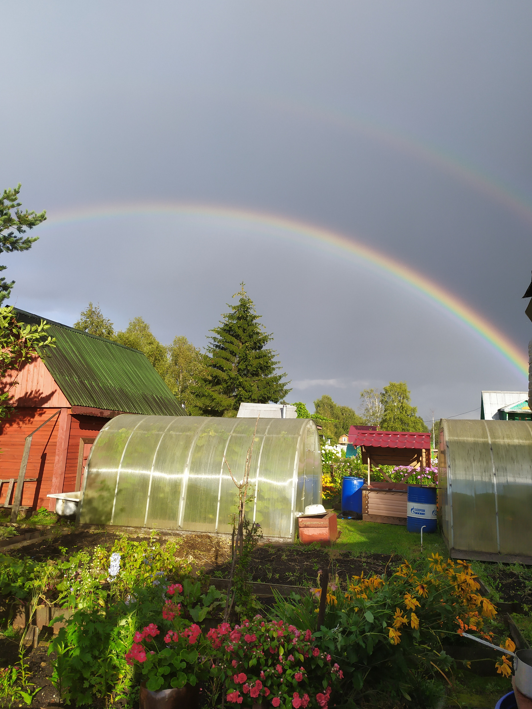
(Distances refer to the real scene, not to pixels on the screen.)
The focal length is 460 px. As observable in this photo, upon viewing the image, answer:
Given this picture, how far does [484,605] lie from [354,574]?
4.02 m

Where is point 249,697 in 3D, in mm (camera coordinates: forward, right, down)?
(3311, -116, 2451)

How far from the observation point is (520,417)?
1234 inches

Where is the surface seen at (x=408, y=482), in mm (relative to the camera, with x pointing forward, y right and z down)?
(17426, 5333, 4814)

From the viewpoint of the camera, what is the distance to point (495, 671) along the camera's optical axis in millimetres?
4710

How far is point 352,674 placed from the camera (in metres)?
3.70

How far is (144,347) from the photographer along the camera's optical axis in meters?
40.5

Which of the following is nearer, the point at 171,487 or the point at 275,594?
the point at 275,594

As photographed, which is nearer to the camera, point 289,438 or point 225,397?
point 289,438

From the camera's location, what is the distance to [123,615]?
4.42 metres

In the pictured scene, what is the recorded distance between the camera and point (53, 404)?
1395 centimetres

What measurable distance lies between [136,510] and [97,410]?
423 centimetres

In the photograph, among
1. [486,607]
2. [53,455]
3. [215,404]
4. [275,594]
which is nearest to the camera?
[486,607]

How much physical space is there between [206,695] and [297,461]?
24.5 feet

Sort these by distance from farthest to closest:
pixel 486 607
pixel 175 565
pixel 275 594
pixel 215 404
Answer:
pixel 215 404 → pixel 175 565 → pixel 275 594 → pixel 486 607

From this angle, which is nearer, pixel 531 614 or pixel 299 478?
pixel 531 614

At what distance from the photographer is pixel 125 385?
17656 millimetres

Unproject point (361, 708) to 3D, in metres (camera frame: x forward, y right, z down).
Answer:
(3.66, 0.75, 2.79)

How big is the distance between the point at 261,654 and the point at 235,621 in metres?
1.49

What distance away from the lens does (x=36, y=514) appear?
1286 centimetres

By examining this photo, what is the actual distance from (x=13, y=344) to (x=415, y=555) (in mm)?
12005

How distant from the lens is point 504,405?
32.3 m

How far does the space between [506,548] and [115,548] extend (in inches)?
306
